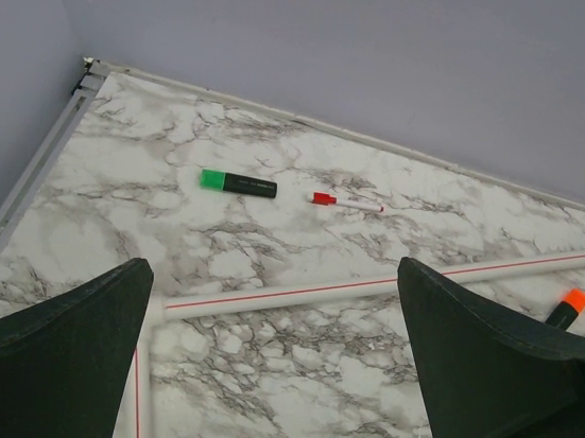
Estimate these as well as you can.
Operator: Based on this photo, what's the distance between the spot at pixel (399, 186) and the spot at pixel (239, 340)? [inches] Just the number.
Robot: 13.0
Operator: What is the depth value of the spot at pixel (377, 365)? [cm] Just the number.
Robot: 50.8
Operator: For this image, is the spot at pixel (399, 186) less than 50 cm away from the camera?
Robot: No
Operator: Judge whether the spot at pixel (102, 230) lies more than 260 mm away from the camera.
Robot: Yes
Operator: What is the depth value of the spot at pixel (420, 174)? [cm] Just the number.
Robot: 65.2
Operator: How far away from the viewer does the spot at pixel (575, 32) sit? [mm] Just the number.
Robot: 448
